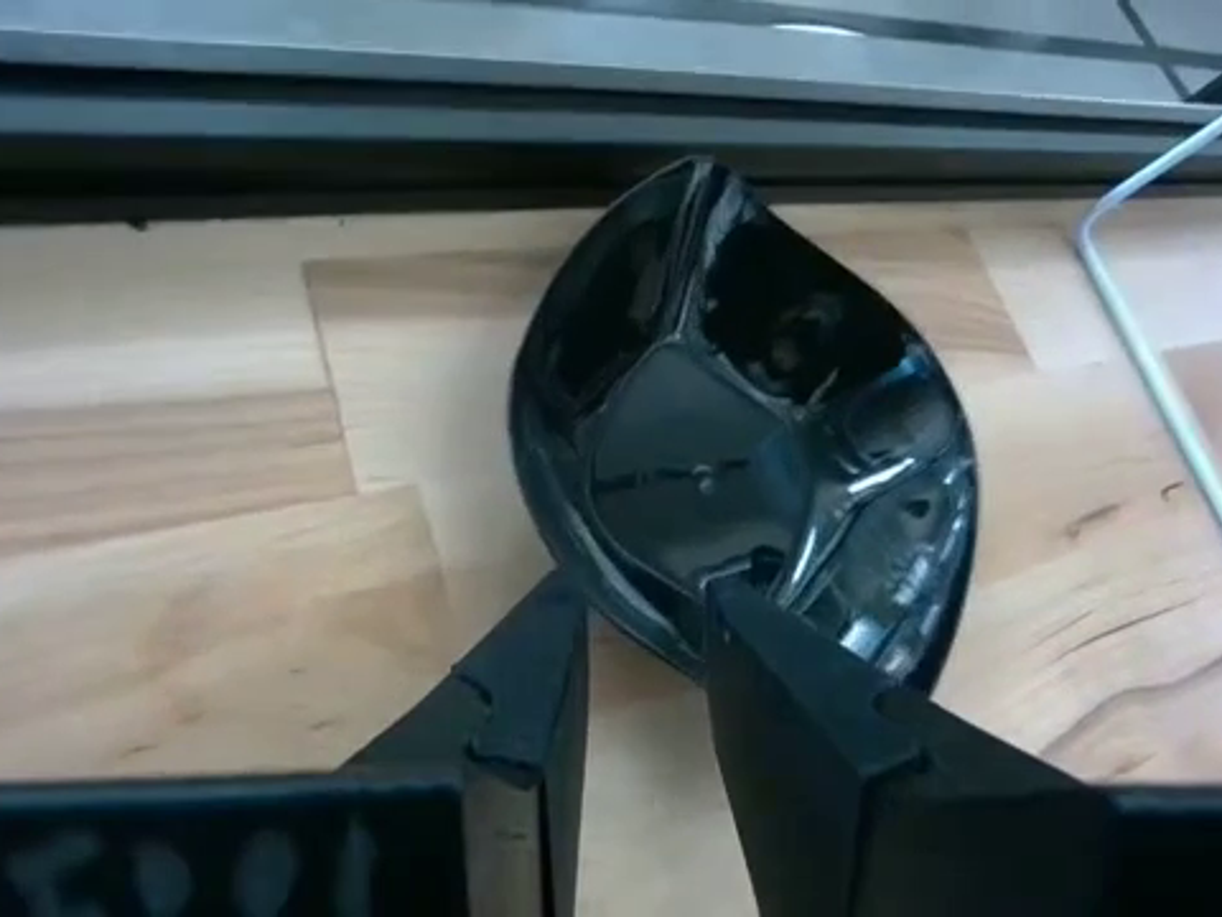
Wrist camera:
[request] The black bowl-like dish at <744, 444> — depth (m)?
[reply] 0.147 m
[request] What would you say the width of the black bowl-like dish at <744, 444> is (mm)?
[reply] 86 mm
